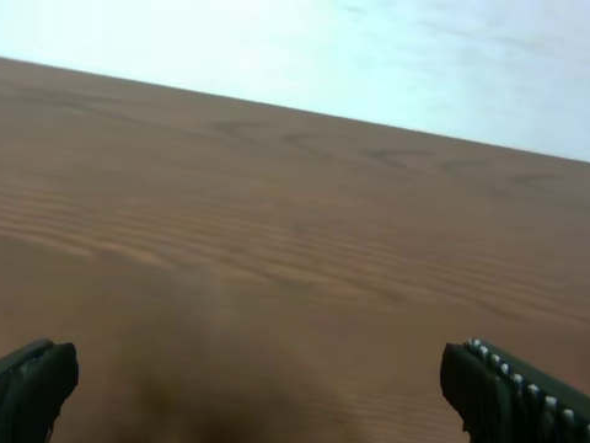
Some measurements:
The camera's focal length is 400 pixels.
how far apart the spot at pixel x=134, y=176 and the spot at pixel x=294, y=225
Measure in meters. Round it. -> 0.16 meters
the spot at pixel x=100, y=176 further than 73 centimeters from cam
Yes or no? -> No
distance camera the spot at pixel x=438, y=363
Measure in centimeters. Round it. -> 29 centimeters
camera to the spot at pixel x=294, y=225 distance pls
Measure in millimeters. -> 371 millimeters
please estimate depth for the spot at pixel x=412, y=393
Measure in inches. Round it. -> 10 inches
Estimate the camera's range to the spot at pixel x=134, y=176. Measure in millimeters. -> 375 millimeters
